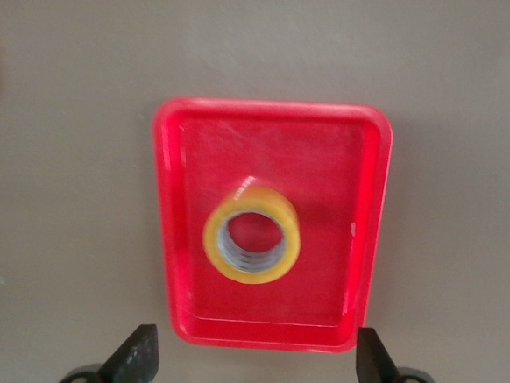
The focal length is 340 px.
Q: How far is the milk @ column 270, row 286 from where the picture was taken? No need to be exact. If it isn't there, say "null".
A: null
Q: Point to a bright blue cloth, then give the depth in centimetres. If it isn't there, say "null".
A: null
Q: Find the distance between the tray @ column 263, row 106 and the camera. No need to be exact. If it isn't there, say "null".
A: 38 centimetres
